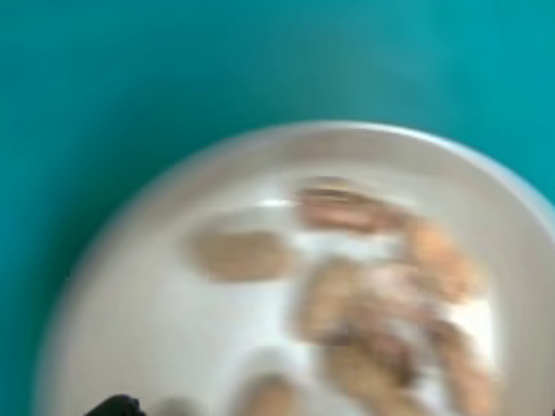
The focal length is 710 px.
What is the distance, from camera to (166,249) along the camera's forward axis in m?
0.186

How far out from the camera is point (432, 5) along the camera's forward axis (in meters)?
0.192

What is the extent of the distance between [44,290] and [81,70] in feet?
0.193

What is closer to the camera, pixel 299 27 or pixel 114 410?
pixel 114 410

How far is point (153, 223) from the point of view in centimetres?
18.7

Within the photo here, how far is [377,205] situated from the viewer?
185mm

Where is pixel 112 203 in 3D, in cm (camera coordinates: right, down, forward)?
(-4.3, -0.1, 19.4)

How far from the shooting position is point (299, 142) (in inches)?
7.46

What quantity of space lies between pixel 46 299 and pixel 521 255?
127 millimetres

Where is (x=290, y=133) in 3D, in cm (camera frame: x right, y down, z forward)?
(0.4, -2.0, 19.2)

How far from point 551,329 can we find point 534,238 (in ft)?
0.082

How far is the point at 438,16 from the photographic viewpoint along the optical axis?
0.192 metres

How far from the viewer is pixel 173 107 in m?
0.193

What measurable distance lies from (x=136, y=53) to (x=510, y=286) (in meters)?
0.118

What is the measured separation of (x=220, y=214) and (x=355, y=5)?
68 millimetres

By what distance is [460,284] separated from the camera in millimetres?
185

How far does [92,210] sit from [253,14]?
0.068 metres

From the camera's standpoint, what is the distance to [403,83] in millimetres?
193

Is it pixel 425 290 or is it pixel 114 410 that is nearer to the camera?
pixel 114 410

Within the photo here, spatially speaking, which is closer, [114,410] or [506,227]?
[114,410]

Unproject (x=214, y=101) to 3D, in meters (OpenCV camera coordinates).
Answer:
(-0.017, -0.029, 0.193)
